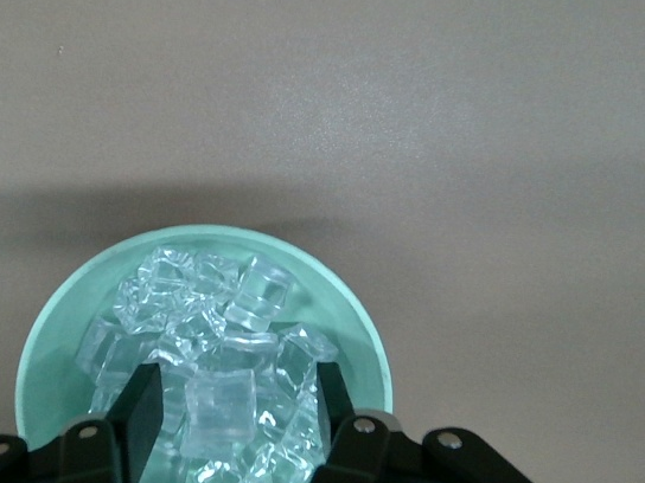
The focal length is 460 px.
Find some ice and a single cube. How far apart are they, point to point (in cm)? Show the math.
Ice: pixel (212, 378), depth ≈ 19.4 cm
Single cube: pixel (221, 410), depth ≈ 19.4 cm
Difference across the image ≈ 1.4 cm
Depth difference = 19.4 − 19.4 = 0.0 cm
Total distance = √(difference across the image² + depth difference²) = √(1.4² + 0.0²) = 1.4 cm
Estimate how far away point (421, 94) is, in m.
0.206
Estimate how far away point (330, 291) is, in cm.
17.1
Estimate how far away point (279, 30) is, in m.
0.202
